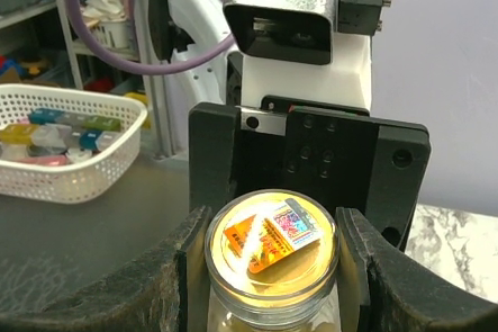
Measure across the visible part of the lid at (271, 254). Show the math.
True size ≈ 4.1 cm
Endpoints: (271, 190), (271, 325)
Apparent size = 325 - 190 = 135 px
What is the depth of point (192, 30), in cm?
44.2
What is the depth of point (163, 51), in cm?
51.5
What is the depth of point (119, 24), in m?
2.19
